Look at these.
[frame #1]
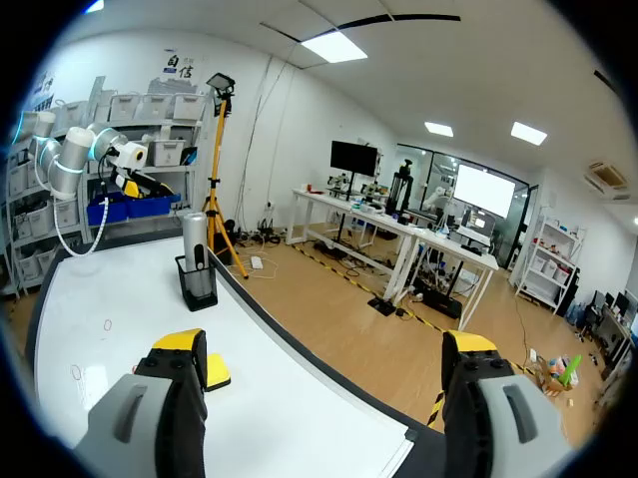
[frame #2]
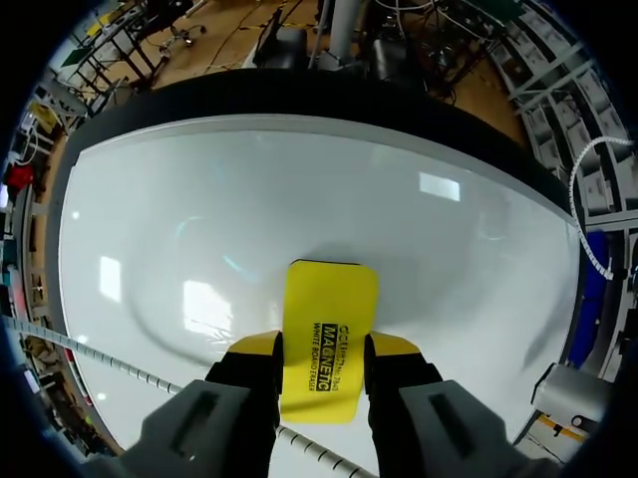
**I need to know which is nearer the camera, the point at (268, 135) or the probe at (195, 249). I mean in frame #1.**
the probe at (195, 249)

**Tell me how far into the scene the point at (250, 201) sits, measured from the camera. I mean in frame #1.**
2.79 m

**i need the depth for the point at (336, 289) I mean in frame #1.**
2.00 m

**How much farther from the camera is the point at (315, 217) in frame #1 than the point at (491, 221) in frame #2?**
3.80 m

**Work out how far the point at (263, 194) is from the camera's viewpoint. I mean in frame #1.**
2.89 m

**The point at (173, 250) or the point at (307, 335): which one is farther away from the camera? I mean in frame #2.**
the point at (173, 250)

